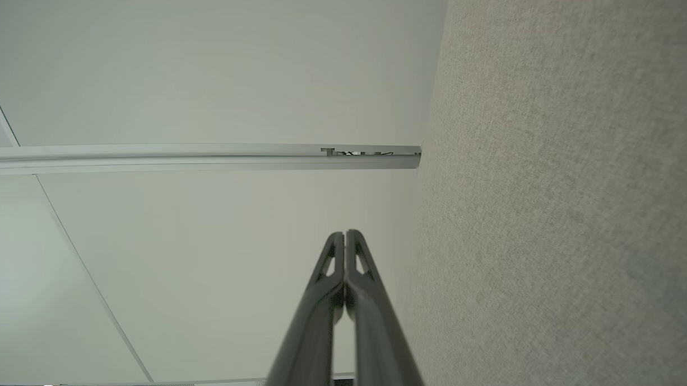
(1) Is distance camera to the spot at (617, 276) smaller than 6 centimeters? Format: JSON
Solution: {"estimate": false}
(2) Please compute the straight-line distance between the spot at (217, 158) and the spot at (153, 207). (Unit: centimeters) Format: JSON
Solution: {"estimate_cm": 24.2}
(3) Report the depth value at the spot at (217, 158). (Unit: centimeters) Format: JSON
Solution: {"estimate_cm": 68.6}
(4) Please report the distance between the lens and the spot at (153, 207). (Unit: centimeters) Format: JSON
Solution: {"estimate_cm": 73.5}
(5) Can you tell if the spot at (286, 27) is more than 90 centimeters away from the camera? Format: JSON
Solution: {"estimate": false}
(6) How far does the camera sit from the spot at (269, 78) (centimeters)? Format: JSON
Solution: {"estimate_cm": 61.5}
